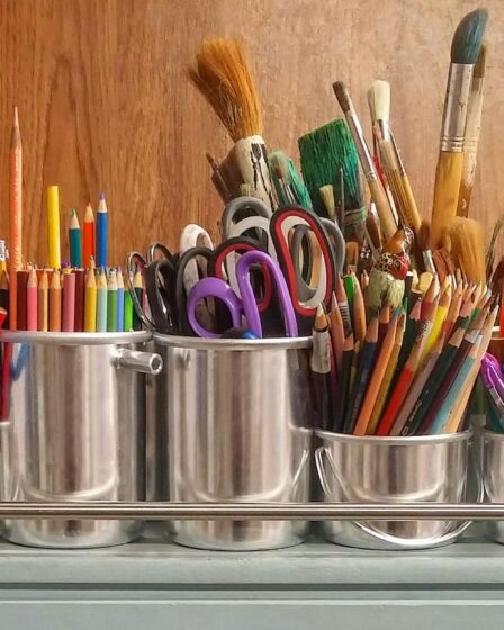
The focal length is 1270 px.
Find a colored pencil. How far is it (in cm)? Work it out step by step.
Pixel: (15, 215)
Edges: (12, 330), (15, 107)
Apparent size = √((15 - 12)² + (330 - 107)²) = 223 px
True size ≈ 15.0 cm
Distance = focal length × true size / apparent size = 1270 × 15.0 / 223 = 85.4 cm
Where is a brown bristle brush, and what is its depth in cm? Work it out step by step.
Pixel: (235, 107)
Edges: (210, 37), (271, 208)
Apparent size = √((271 - 210)² + (208 - 37)²) = 182 px
True size ≈ 13.2 cm
Distance = focal length × true size / apparent size = 1270 × 13.2 / 182 = 92.1 cm
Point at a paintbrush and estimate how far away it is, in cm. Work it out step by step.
Pixel: (455, 119)
Edges: (437, 243), (473, 11)
Apparent size = √((473 - 437)² + (243 - 11)²) = 235 px
True size ≈ 17.0 cm
Distance = focal length × true size / apparent size = 1270 × 17.0 / 235 = 91.9 cm
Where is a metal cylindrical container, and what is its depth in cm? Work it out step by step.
Pixel: (237, 434)
Edges: (231, 340), (246, 549)
Apparent size = √((246 - 231)² + (549 - 340)²) = 210 px
True size ≈ 14.0 cm
Distance = focal length × true size / apparent size = 1270 × 14.0 / 210 = 84.7 cm
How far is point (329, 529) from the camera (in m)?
0.863
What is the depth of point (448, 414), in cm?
84.6
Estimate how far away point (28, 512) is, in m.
0.800
